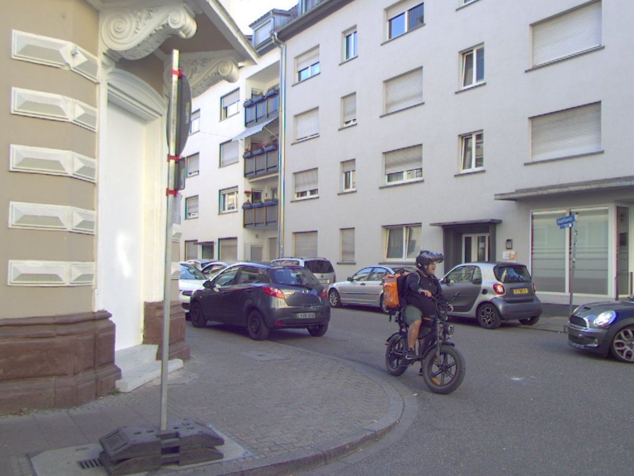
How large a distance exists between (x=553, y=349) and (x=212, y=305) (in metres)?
6.71

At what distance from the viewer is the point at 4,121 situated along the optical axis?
538 centimetres

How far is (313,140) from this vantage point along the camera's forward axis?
2609cm

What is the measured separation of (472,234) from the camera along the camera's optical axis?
63.1 feet

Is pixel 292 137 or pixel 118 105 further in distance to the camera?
pixel 292 137

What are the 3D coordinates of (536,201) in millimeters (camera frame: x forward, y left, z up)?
(16715, -6424, 1010)

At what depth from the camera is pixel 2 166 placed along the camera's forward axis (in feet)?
17.6

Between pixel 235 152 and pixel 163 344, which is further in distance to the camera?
pixel 235 152

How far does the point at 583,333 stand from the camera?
9516mm

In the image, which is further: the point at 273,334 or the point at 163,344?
the point at 273,334

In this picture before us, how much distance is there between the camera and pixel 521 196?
1710cm

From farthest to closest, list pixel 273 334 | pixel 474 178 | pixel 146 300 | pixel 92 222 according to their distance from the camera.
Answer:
pixel 474 178
pixel 273 334
pixel 146 300
pixel 92 222

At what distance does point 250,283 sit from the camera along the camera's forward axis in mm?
10880

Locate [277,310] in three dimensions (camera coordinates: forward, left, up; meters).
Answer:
(10.53, 0.75, -1.31)

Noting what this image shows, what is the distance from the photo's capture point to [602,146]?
15205 millimetres

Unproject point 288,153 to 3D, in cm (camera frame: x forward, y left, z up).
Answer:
(2772, 143, 396)

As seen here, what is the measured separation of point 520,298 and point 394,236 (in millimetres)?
8761

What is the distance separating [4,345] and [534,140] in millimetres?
15593

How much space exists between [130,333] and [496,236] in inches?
521

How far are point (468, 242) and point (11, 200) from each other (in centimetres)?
1616

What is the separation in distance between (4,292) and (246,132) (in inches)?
1074

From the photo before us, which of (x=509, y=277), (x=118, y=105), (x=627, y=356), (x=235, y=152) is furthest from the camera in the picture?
(x=235, y=152)

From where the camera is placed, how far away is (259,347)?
9.27 meters
